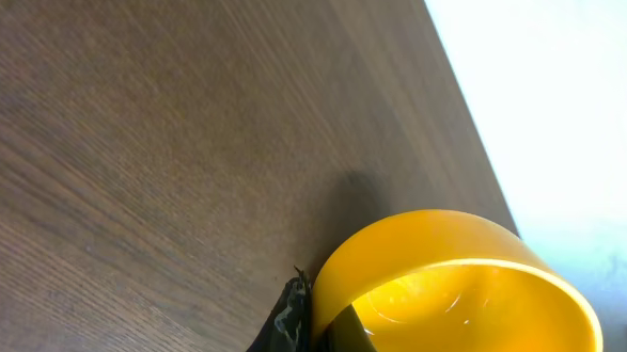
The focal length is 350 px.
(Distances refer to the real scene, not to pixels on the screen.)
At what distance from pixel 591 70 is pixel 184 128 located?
0.43m

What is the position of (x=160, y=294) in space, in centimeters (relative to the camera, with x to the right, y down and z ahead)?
(-9.5, 7.4, 21.7)

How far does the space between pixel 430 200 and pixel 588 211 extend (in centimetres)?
28.5

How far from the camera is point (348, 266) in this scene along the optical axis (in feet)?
0.27

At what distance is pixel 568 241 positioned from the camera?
577 millimetres

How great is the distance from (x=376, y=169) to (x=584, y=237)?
17.36 inches

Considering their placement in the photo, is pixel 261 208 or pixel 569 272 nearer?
pixel 261 208

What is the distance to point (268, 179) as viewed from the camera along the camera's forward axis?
0.27m

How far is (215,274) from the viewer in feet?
0.79

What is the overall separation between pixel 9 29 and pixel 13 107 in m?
0.04

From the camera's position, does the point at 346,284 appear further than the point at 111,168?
No

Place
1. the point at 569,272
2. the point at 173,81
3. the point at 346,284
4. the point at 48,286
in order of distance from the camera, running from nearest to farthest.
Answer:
the point at 346,284
the point at 48,286
the point at 173,81
the point at 569,272

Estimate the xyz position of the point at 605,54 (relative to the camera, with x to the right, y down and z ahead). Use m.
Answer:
(0.307, -0.128, 0.354)

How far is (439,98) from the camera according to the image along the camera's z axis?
0.44 metres

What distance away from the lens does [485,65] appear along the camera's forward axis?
0.43 meters

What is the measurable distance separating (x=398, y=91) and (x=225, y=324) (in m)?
0.29

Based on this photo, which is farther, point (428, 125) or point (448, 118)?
point (448, 118)

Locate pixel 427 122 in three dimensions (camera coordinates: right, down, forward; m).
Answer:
(0.140, -0.066, 0.422)

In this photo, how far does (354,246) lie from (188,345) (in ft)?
0.63

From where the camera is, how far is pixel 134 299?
0.21 metres

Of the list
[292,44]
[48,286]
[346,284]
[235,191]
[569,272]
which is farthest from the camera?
[569,272]

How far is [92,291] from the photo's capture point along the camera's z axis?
0.19 metres

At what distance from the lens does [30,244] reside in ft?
0.58
